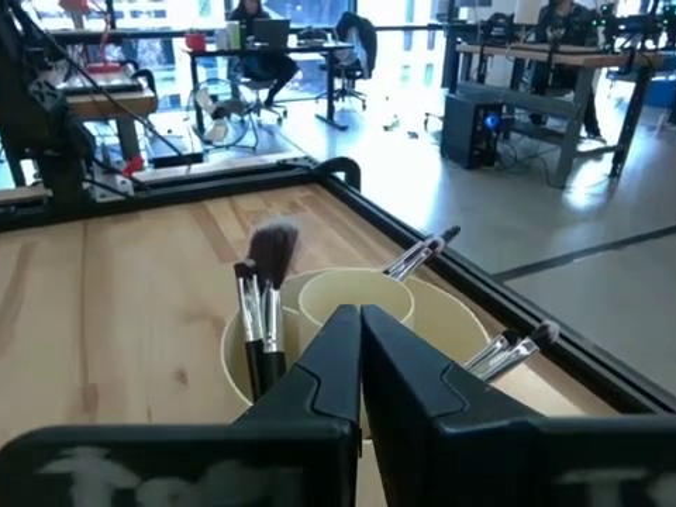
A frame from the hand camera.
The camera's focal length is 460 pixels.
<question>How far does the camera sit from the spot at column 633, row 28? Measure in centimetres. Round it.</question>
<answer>306 centimetres</answer>
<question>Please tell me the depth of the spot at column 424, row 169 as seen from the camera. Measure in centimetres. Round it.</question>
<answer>346 centimetres</answer>
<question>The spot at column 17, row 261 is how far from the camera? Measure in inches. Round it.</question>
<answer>20 inches</answer>
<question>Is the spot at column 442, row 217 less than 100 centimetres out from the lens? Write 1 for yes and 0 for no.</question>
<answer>0</answer>
